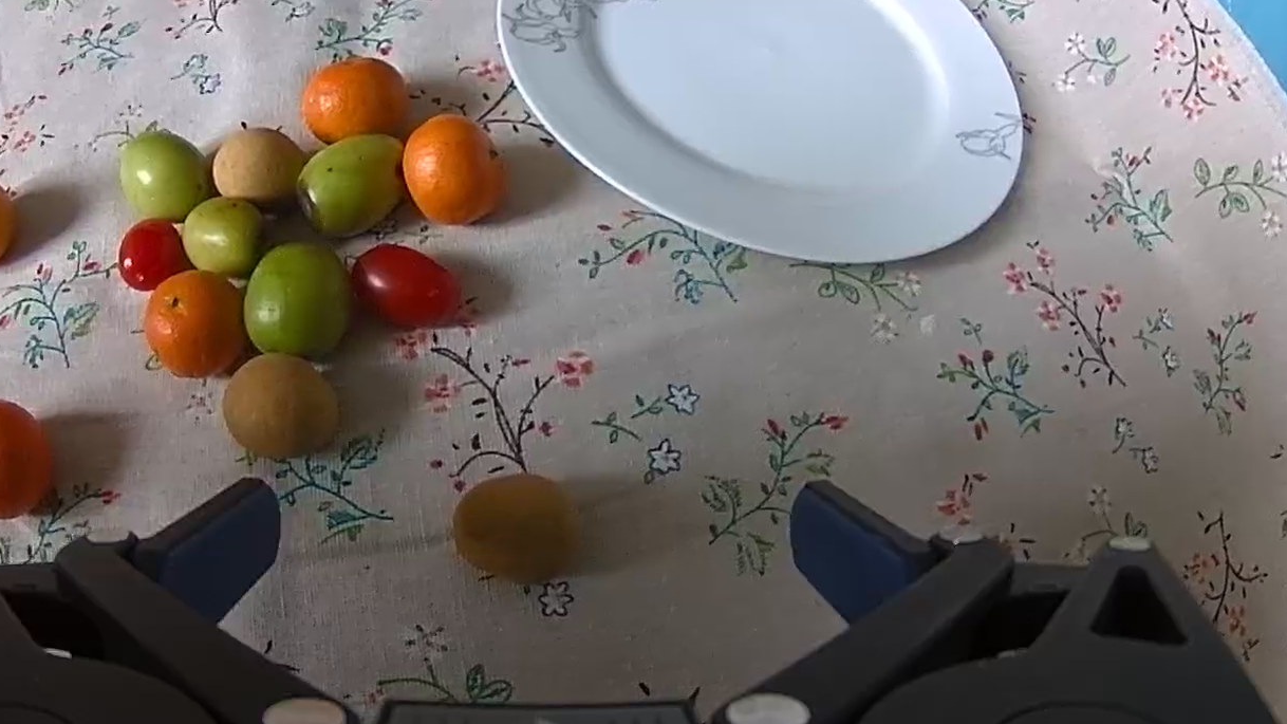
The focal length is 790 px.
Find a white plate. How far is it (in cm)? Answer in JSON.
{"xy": [747, 61], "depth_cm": 27.7}
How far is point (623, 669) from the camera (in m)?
0.174
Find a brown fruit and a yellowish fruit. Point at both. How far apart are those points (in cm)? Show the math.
Brown fruit: at (513, 524), depth ≈ 17.4 cm
Yellowish fruit: at (278, 401), depth ≈ 18.6 cm
Gap in the image plane ≈ 6.4 cm
Depth gap = 18.6 - 17.4 = 1.2 cm
Total distance = √(gap in the image plane² + depth gap²) = √(6.4² + 1.2²) = 6.5 cm
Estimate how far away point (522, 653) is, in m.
0.176
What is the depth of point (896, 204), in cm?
23.7
